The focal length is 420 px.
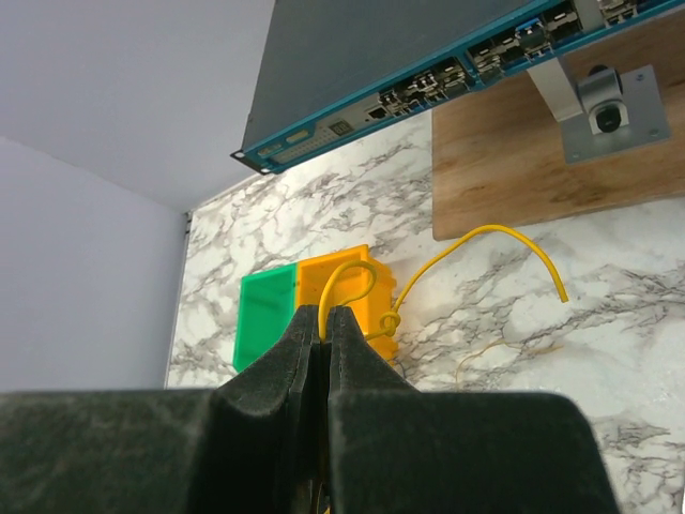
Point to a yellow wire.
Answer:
(487, 227)

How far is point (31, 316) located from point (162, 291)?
0.26 meters

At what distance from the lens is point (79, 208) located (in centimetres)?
85.3

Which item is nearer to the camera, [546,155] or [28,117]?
[546,155]

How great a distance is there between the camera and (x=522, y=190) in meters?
0.51

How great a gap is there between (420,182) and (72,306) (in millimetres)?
689

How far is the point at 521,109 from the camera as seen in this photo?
1.793 ft

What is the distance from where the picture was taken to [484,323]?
1.650 ft

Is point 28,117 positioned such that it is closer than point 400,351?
No

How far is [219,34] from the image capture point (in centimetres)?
58.9

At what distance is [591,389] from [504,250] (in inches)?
7.10

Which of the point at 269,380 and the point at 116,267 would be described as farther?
the point at 116,267

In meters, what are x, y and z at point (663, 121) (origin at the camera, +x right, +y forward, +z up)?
(0.337, 0.440, 0.146)

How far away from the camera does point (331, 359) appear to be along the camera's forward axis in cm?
9.4

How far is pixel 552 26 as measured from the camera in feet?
0.76

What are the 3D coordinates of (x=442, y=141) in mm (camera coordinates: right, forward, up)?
(141, 608, 170)

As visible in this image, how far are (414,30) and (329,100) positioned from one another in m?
0.08

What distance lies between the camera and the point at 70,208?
2.754 ft
